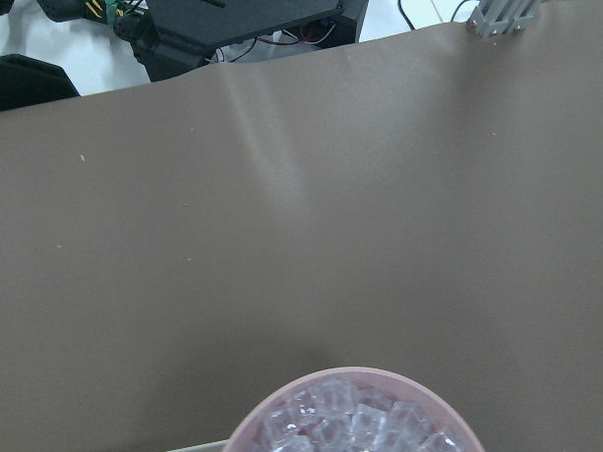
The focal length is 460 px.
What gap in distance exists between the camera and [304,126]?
0.51 metres

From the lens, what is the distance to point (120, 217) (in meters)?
0.46

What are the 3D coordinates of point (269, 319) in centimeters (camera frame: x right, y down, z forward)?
(-3.1, 8.9, 43.1)

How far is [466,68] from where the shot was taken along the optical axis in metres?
0.54

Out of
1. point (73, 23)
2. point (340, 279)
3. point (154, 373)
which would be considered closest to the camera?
point (154, 373)

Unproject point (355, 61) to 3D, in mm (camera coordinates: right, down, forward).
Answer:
(64, -194, 538)

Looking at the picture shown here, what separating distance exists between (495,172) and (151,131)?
14.73 inches

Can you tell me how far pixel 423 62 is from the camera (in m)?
0.54

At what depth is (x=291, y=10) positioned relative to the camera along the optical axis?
533 millimetres

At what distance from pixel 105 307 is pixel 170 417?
0.384 feet

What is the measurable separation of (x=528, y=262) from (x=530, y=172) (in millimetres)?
105

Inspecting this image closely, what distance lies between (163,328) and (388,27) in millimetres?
550

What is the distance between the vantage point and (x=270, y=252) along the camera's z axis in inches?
17.88

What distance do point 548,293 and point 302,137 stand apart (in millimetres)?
300

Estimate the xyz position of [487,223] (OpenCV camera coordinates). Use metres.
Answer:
(0.195, -0.003, 0.478)

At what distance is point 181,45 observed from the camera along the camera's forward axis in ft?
1.70

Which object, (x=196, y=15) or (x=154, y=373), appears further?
(x=196, y=15)

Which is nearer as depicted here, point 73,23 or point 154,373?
point 154,373

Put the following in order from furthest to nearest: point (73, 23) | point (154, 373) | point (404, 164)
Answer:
point (73, 23) > point (404, 164) > point (154, 373)

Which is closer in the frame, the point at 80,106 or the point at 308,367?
the point at 308,367

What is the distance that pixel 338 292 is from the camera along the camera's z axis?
44.5 centimetres

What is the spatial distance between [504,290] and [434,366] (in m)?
0.11

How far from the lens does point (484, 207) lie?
484mm
